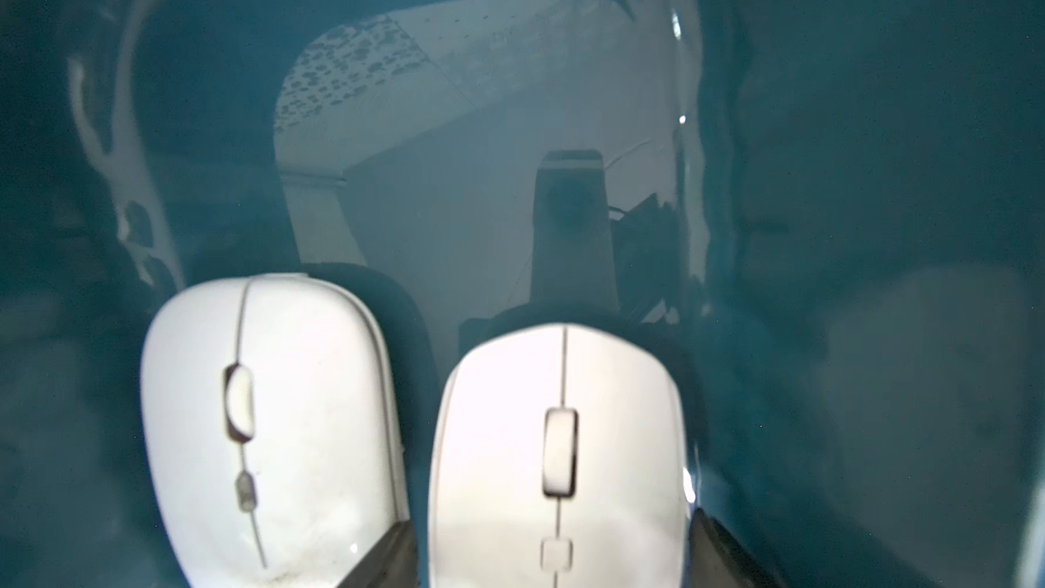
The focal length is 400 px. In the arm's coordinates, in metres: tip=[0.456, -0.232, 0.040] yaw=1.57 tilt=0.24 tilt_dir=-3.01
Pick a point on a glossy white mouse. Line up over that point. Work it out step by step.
Glossy white mouse: at (561, 374)
Where the gripper would land: (555, 544)
Error right in the image: about 0.001 m
Error up in the image: about 0.041 m
Image right, in the arm's axes = (cos(yaw), sin(yaw)) = (cos(1.57), sin(1.57)) = (0.001, 1.000)
Image up, in the arm's axes = (-sin(yaw), cos(yaw)) = (-1.000, 0.001)
Move = error right * image right + error up * image up = 0.001 * (0.001, 1.000) + 0.041 * (-1.000, 0.001) = (-0.041, 0.001) m
New position = tip + move = (0.456, -0.232) + (-0.041, 0.001) = (0.415, -0.231) m
Length of the move = sqrt((-0.041)^2 + 0.001^2) = 0.041 m
Lined up before the move (within 0.02 m)? 0.041 >= 0.02, so no
